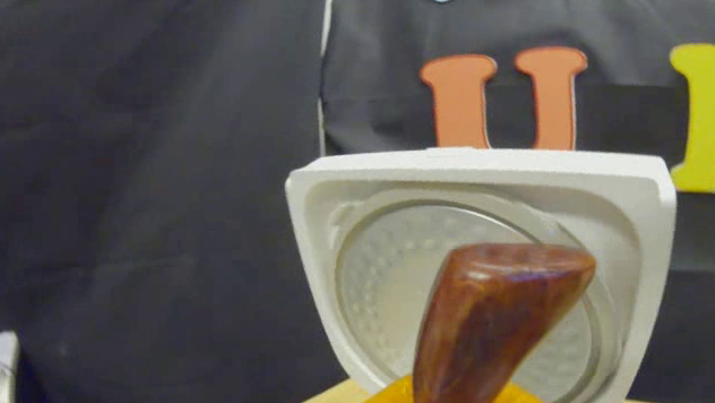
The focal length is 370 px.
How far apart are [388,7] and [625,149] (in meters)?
0.644

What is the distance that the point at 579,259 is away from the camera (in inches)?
2.65

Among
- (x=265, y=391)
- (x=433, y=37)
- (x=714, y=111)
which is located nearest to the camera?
(x=714, y=111)

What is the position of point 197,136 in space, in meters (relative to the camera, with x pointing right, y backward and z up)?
(-0.364, -0.742, 0.165)

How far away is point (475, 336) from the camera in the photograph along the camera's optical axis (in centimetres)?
6.7

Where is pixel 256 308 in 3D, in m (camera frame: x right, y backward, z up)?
(-0.236, -0.759, -0.260)

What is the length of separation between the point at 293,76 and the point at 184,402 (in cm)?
97.6

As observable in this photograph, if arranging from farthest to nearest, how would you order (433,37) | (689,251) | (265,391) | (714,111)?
(265,391), (433,37), (689,251), (714,111)

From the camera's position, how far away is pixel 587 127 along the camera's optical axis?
52.5cm

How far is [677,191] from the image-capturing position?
17.59 inches

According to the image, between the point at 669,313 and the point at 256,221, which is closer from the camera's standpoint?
the point at 669,313

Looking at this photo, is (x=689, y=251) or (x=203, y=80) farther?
(x=203, y=80)

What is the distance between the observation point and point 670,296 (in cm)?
45.6

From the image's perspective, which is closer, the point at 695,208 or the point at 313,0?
the point at 695,208

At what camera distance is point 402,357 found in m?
0.279

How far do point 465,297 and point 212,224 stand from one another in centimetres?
77.1

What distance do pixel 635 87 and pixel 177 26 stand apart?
3.352 feet

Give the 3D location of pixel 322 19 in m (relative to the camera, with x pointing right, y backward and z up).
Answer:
(-0.120, -0.846, 0.538)

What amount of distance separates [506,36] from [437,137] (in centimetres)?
27.1

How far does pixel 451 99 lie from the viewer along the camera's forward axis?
0.667 meters

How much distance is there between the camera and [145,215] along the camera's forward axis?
0.808 metres

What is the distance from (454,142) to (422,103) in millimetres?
120

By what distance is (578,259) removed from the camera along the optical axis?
0.067 meters
